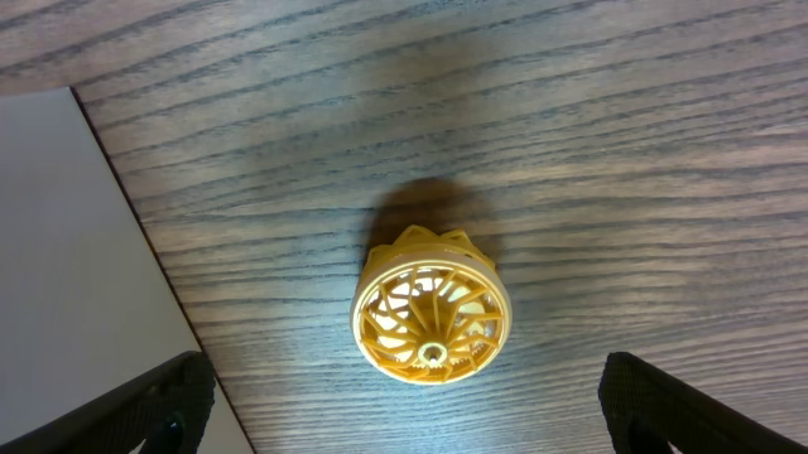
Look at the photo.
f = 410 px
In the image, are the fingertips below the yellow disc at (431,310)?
Yes.
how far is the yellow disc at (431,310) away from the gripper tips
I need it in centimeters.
3.2 cm.
